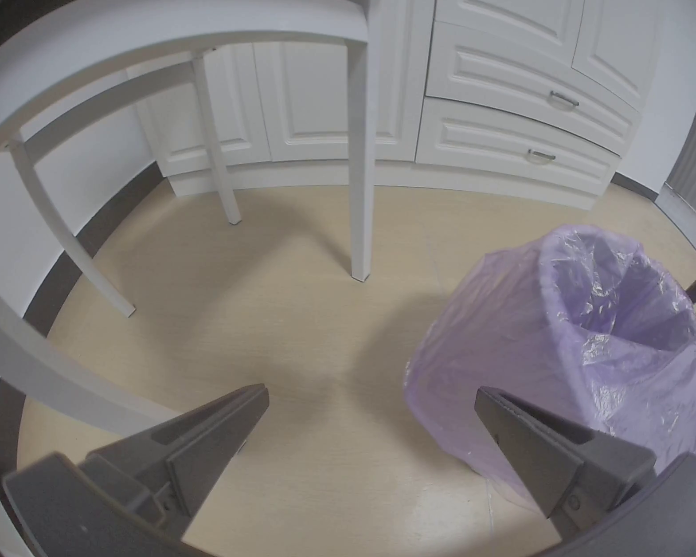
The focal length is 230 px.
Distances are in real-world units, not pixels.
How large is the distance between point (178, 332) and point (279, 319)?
0.194 meters

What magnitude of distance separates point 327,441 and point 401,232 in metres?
0.432

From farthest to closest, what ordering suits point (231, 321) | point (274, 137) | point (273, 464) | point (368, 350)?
point (274, 137) → point (231, 321) → point (368, 350) → point (273, 464)

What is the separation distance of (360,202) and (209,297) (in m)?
0.332

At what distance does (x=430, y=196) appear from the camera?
2.037 ft

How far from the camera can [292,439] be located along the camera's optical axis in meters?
0.256

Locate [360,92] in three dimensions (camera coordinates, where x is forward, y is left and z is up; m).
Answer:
(0.196, -0.009, 0.190)

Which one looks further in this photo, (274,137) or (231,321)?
(274,137)

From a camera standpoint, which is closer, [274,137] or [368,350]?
[368,350]

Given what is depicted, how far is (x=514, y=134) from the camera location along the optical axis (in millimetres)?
476

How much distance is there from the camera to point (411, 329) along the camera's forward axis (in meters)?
0.353

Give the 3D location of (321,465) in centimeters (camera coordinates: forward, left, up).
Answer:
(23.4, 3.7, -22.9)

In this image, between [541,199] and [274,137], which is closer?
[274,137]

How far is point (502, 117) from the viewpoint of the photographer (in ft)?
1.465

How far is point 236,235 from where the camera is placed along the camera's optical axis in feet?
1.731

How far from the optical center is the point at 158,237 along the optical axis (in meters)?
0.543

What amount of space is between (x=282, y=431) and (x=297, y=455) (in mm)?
36

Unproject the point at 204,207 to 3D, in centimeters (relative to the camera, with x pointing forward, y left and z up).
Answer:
(62.7, 44.0, 21.4)

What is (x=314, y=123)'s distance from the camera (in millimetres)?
517

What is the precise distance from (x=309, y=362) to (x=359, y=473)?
0.166 meters

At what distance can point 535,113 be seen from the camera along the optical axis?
0.411m

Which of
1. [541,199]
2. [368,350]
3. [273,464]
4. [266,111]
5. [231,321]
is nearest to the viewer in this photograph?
[273,464]

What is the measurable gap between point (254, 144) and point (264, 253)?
1.086 feet
